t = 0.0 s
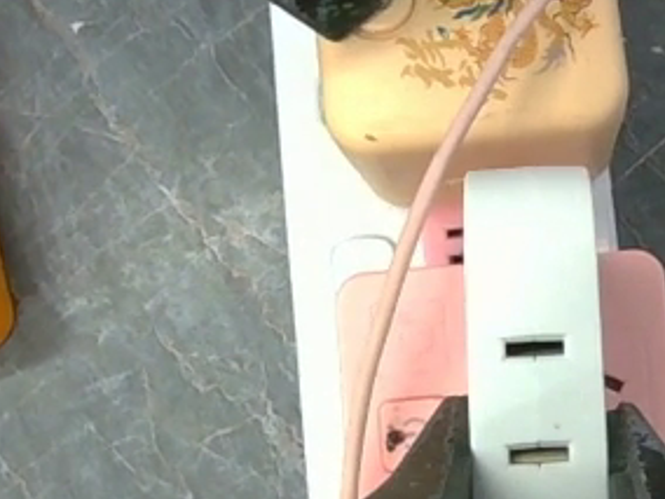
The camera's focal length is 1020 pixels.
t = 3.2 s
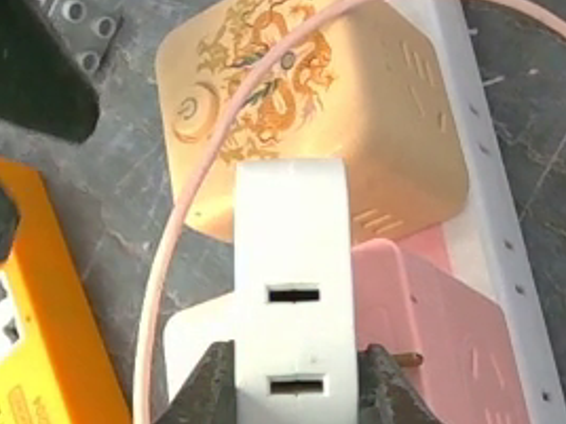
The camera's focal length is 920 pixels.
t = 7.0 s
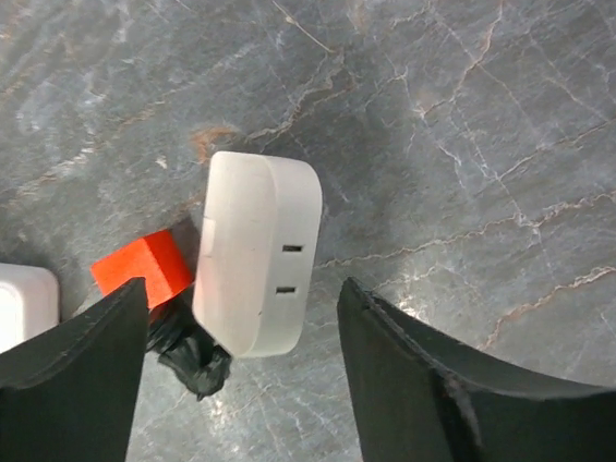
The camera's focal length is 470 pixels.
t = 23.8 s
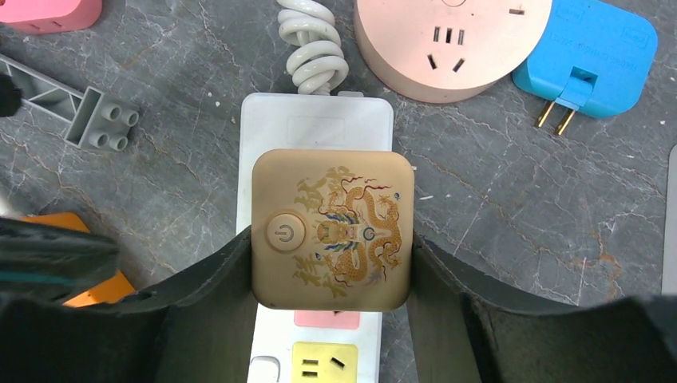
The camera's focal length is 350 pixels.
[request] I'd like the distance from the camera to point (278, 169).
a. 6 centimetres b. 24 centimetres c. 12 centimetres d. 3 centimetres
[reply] c
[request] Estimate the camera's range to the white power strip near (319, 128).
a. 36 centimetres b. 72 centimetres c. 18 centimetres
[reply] c
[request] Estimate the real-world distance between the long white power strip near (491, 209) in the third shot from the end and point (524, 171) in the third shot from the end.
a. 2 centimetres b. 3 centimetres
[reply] b
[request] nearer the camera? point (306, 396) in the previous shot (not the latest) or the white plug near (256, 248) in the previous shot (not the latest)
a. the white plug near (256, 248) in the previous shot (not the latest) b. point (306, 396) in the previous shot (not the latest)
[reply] a
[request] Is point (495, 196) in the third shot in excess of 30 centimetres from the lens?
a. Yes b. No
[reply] b
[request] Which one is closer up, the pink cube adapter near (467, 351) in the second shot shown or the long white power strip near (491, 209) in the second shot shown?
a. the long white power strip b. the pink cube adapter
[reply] b
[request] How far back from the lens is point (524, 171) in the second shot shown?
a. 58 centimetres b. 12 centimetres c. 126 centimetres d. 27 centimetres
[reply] d
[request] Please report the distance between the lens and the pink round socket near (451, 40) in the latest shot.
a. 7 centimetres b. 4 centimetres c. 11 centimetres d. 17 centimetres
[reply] d
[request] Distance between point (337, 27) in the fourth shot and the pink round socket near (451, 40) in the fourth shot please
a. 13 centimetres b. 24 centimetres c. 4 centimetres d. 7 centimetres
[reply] d
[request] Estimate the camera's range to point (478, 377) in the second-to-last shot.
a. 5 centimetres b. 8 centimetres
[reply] b
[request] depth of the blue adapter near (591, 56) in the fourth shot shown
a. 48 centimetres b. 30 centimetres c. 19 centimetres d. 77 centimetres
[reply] c
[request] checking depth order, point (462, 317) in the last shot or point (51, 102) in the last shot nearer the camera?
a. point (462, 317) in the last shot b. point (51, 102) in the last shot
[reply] a
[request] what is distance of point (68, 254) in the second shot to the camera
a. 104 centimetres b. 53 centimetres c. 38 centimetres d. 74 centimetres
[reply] c
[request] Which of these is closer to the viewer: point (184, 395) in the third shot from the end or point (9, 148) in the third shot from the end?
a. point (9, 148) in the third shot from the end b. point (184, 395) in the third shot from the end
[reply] b
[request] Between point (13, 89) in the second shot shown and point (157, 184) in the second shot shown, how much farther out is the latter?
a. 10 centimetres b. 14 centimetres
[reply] b
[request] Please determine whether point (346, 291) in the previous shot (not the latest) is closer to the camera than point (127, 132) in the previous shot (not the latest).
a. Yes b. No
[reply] a
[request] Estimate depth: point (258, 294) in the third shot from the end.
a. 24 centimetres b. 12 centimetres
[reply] b
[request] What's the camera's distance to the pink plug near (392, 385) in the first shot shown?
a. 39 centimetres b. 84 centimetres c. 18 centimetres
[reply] c
